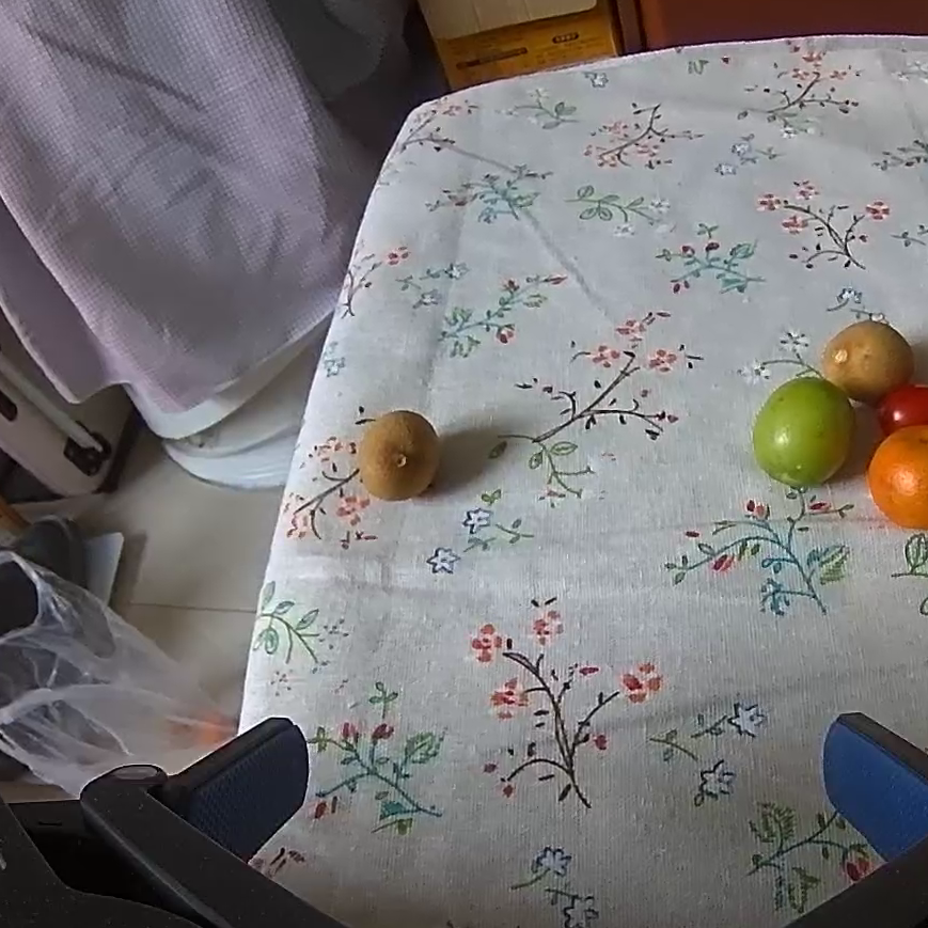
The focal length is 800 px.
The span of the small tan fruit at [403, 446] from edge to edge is 26 millimeters.
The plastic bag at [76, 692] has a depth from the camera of 426 millimeters.
